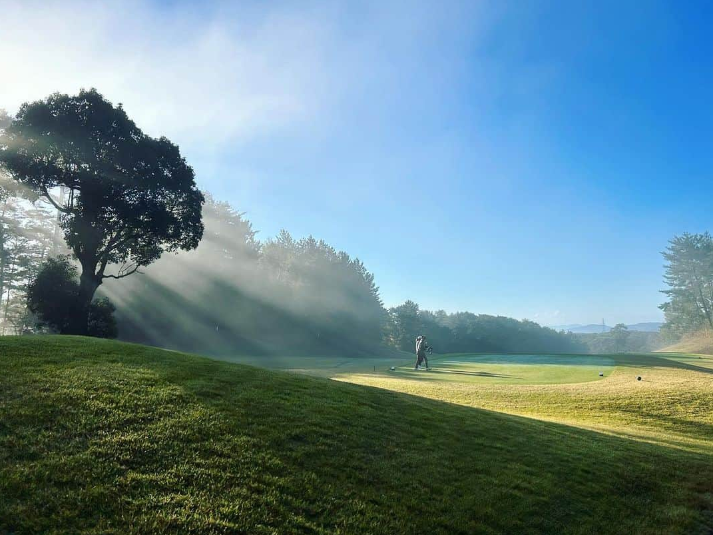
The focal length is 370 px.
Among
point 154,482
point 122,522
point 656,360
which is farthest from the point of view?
point 656,360

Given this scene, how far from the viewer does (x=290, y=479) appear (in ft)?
18.1

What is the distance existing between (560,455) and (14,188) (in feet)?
111

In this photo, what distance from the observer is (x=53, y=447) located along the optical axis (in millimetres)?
5123

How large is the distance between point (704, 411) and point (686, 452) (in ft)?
24.9

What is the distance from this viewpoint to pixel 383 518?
5.12 metres

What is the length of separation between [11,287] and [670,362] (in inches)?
3083

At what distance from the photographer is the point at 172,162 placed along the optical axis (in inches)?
1115

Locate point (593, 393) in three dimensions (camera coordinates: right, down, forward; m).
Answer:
(12.16, 6.47, 18.82)

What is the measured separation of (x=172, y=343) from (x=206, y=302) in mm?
9775

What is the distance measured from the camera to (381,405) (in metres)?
10.7

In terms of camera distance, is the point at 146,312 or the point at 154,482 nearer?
the point at 154,482

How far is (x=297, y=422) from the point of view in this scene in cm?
781

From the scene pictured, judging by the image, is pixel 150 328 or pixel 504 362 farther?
pixel 150 328

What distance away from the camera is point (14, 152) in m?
23.3

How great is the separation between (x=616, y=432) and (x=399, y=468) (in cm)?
1040

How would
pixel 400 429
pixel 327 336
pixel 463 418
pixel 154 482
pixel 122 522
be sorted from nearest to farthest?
pixel 122 522, pixel 154 482, pixel 400 429, pixel 463 418, pixel 327 336

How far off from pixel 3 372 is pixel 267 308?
58.7m

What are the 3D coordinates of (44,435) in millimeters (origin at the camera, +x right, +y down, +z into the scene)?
(-4622, 2486, 5400)

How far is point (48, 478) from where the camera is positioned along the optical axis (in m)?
4.48

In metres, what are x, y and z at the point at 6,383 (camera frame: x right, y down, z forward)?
(-6.72, 2.23, 7.00)

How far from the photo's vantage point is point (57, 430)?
5611mm

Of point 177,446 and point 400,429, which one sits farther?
point 400,429
